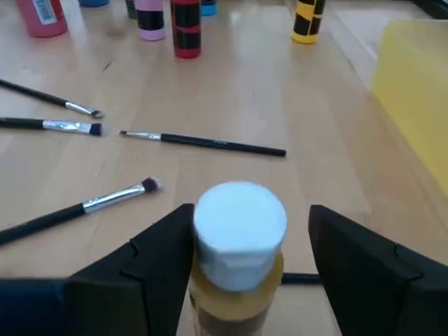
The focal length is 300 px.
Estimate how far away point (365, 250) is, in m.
0.07
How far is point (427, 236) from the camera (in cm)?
19.8
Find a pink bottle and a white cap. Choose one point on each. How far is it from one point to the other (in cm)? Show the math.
Pink bottle: at (43, 15), depth ≈ 37.0 cm
White cap: at (240, 216), depth ≈ 8.8 cm
Offset in the image plane ≈ 30.5 cm
Depth offset = 37.0 − 8.8 = 28.2 cm
Straight-line distance = √(offset in the image plane² + depth offset²) = √(30.5² + 28.2²) = 41.5 cm
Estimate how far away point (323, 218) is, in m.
0.09
